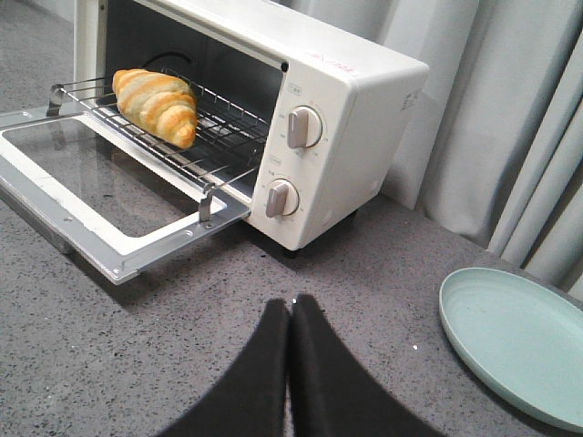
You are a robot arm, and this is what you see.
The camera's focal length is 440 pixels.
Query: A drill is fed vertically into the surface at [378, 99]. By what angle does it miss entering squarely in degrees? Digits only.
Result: 89
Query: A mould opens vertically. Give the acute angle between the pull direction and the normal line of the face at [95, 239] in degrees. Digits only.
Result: 2
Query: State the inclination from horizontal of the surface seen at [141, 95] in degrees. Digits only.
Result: 48
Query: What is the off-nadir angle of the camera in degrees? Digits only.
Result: 58
